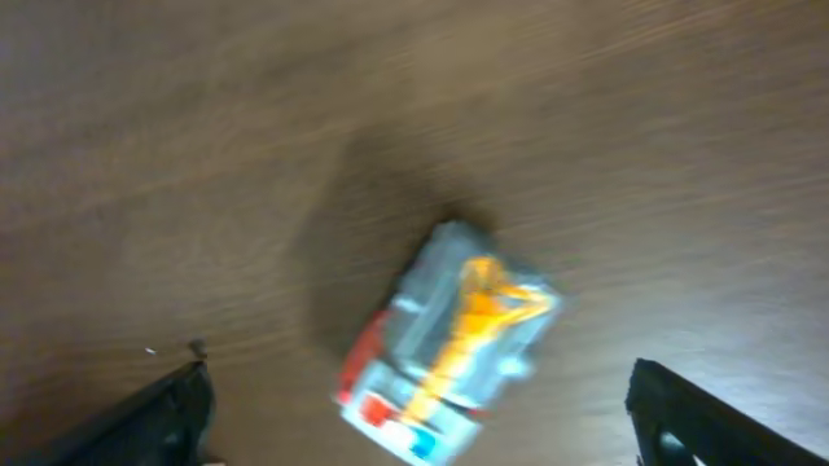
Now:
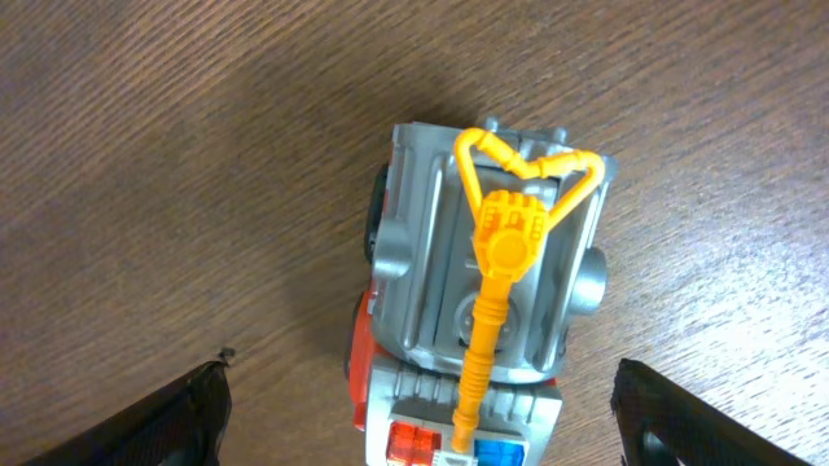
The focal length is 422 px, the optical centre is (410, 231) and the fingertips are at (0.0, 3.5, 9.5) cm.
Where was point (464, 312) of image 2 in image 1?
[437, 349]
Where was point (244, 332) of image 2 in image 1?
[274, 312]
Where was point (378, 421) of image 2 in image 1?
[359, 390]
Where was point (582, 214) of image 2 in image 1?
[531, 323]
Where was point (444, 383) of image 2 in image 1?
[409, 384]
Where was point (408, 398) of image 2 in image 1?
[384, 383]
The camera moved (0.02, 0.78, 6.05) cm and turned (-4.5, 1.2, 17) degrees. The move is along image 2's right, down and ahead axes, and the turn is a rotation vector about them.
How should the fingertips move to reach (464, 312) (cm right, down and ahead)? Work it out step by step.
Match in image 1: (437, 349)
Lens distortion: small
Without the rotation = (437, 349) rotated by (4.5, -1.2, -17) degrees = (456, 303)
Shift in y = 303 - 312 = -9 px, too small to triangulate
Estimated depth ~ 9.9 cm
Right of the camera = (x - centre x) * depth / focal length = (464 - 410) * 9.9 / 422 = 1.3 cm
Down from the camera = (y - centre y) * depth / focal length = (312 - 231) * 9.9 / 422 = 1.9 cm
Offset = (right, down, depth) - fingertips = (1.3, 1.9, 9.9) - (0.0, 3.5, 9.5) = (1.3, -1.6, 0.4) cm
Would closing now pinch that exact spot? maybe
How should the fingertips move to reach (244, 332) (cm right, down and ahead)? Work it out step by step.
Match in image 1: (274, 312)
Lens distortion: small
Without the rotation = (274, 312) rotated by (4.5, -1.2, -17) degrees = (291, 316)
Shift in x = 291 - 244 = 47 px
Pixels from centre = 291 - 410 = -119 px
Depth = (focal length * move right - pixels from centre * move ahead) / shift = (422 * 0.02 - (-119) * 6.05) / 47 = (8.44 - (-719.95)) / 47 = 728.39 / 47 = 15.5 cm
Right of the camera = (x - centre x) * depth / focal length = (244 - 410) * 15.5 / 422 = -6.1 cm
Down from the camera = (y - centre y) * depth / focal length = (332 - 231) * 15.5 / 422 = 3.7 cm
Offset = (right, down, depth) - fingertips = (-6.1, 3.7, 15.5) - (0.0, 3.5, 9.5) = (-6.1, 0.2, 6.0) cm
Would closing now pinch that exact spot? no
